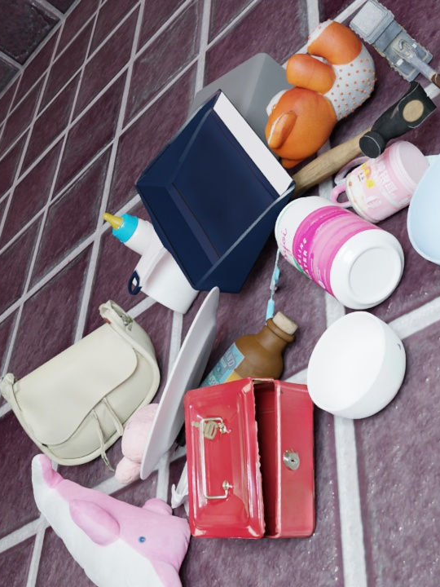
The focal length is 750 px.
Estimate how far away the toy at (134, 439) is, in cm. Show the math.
Edge pixels: (145, 405), (125, 485)
True span ~ 10.8 cm
Span in pixels = sqrt((145 - 125)**2 + (485 - 405)**2) = 82 px
Depth = focal length * true span / span in pixels = 750 * 10.8 / 82 = 98.8 cm
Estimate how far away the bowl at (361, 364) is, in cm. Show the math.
Edge pixels: (356, 311), (355, 419)
True span ~ 10.8 cm
Span in pixels = sqrt((356 - 355)**2 + (419 - 311)**2) = 108 px
Depth = focal length * true span / span in pixels = 750 * 10.8 / 108 = 75.0 cm
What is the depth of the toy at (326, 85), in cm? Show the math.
Edge pixels: (361, 42), (266, 143)
True span ~ 17.8 cm
Span in pixels = sqrt((361 - 266)**2 + (143 - 42)**2) = 139 px
Depth = focal length * true span / span in pixels = 750 * 17.8 / 139 = 96.0 cm
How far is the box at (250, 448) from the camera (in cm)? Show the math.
Edge pixels: (249, 378), (249, 538)
True span ~ 16.4 cm
Span in pixels = 538 - 378 = 160 px
Depth = focal length * true span / span in pixels = 750 * 16.4 / 160 = 76.9 cm
